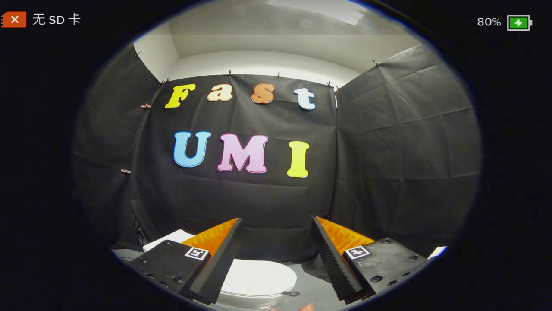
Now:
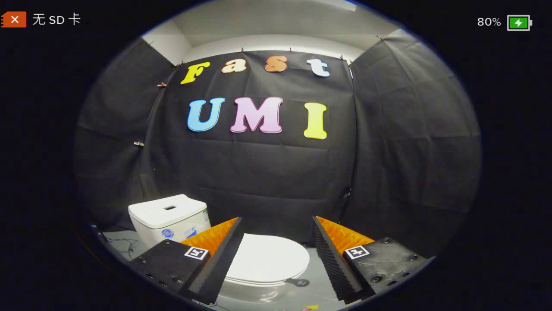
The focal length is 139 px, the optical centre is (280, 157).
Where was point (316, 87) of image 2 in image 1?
[301, 122]
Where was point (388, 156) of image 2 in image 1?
[365, 194]
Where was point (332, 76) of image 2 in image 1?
[317, 108]
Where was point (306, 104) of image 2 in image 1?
[290, 143]
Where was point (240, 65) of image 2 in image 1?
[226, 92]
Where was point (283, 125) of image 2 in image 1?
[267, 165]
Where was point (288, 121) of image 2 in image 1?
[273, 159]
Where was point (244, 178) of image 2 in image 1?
[231, 212]
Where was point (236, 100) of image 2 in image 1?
[222, 136]
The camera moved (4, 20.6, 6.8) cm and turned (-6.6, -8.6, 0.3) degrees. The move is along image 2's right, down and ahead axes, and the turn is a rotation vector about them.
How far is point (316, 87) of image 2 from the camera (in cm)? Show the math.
Match in image 1: (301, 122)
Lens distortion: too large to triangulate
Estimated depth ≈ 99.8 cm
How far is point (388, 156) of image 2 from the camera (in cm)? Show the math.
Match in image 1: (365, 194)
Lens distortion: too large to triangulate
Estimated depth ≈ 65.5 cm
